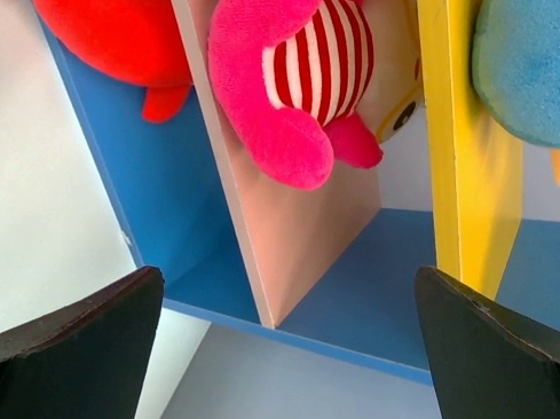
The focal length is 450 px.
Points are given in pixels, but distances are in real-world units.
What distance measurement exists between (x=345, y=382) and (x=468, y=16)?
321mm

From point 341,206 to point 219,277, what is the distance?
0.416ft

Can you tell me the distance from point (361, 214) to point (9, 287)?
294 millimetres

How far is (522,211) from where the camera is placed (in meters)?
0.39

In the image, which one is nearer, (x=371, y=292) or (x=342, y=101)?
(x=342, y=101)

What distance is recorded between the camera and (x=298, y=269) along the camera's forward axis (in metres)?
0.35

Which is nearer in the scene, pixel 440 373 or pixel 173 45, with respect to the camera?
pixel 440 373

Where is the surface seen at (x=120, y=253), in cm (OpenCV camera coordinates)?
(-13.3, 3.7, 38.1)

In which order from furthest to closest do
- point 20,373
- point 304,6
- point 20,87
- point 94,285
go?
point 94,285 > point 20,87 > point 304,6 > point 20,373

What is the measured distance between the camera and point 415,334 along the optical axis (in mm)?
289

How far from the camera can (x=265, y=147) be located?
237 millimetres

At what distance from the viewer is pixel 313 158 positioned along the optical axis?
227mm

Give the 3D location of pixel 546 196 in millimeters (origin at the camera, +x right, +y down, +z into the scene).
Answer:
(233, -11, 380)

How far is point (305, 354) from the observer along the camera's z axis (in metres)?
0.44

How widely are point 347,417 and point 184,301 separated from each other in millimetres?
172

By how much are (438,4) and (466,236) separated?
0.372 feet

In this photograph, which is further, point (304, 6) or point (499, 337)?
point (304, 6)

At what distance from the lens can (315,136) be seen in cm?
22.8

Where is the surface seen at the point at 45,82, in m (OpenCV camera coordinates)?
(-0.164, -0.088, 0.319)

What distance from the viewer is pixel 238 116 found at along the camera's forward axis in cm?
24.2

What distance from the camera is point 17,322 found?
0.32m

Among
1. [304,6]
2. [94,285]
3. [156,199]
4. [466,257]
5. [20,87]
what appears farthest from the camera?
[156,199]
